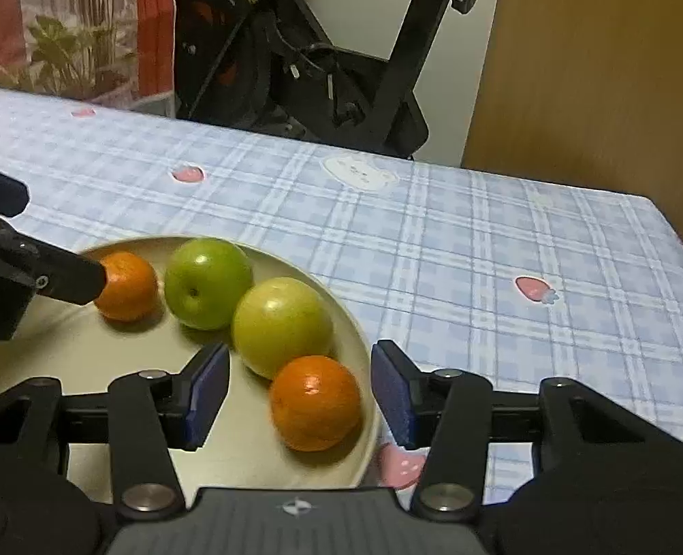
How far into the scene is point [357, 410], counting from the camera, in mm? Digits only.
203
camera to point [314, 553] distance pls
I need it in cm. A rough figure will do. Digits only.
5
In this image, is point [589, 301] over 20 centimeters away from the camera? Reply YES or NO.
YES
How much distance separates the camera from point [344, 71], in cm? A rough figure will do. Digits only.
102
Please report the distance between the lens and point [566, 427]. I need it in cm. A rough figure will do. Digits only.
8
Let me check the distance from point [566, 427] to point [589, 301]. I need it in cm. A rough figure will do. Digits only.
28
